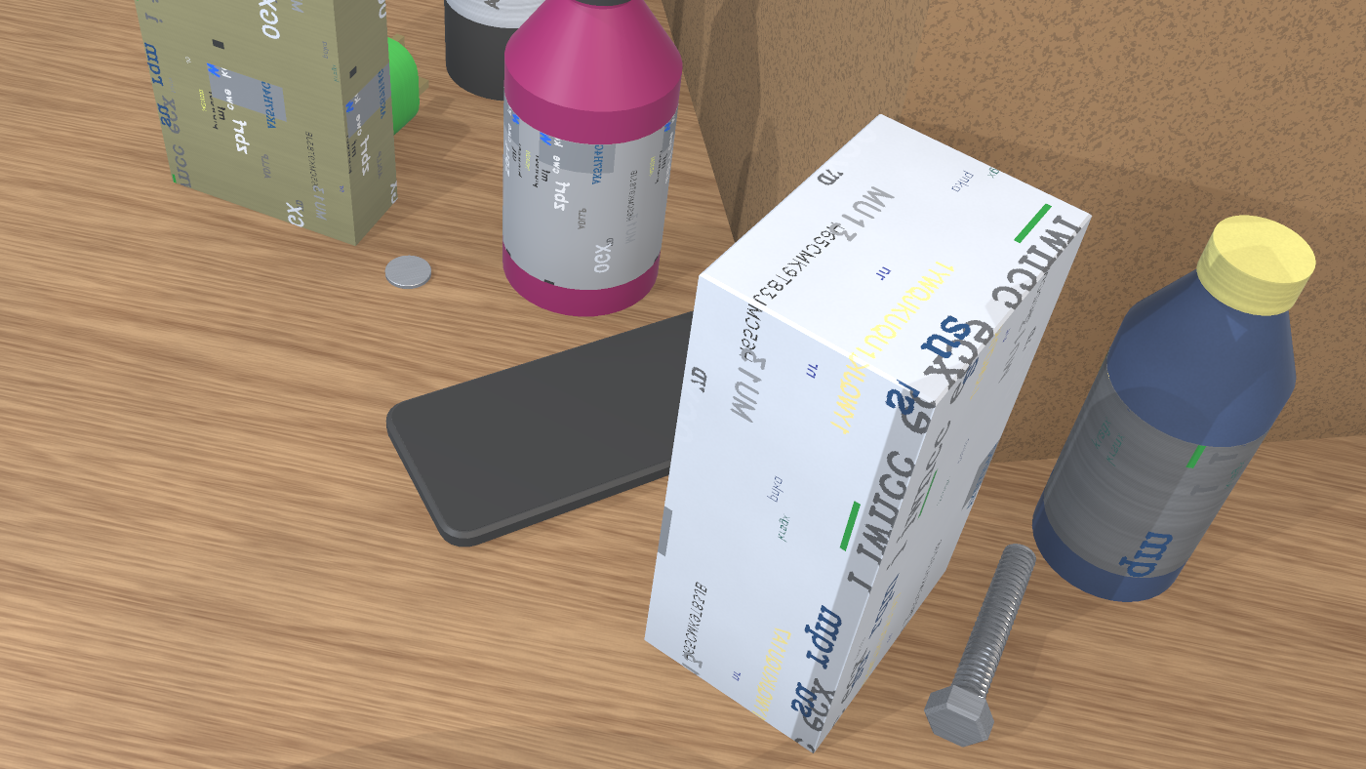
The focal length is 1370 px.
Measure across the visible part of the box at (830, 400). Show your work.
Actual size ≈ 18.6 cm
Endpoints: (713, 686), (938, 141)
Apparent size = √((938 − 713)² + (686 − 141)²) = 590 px
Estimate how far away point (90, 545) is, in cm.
46.0
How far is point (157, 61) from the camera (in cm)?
54.2
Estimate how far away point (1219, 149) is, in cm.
42.6
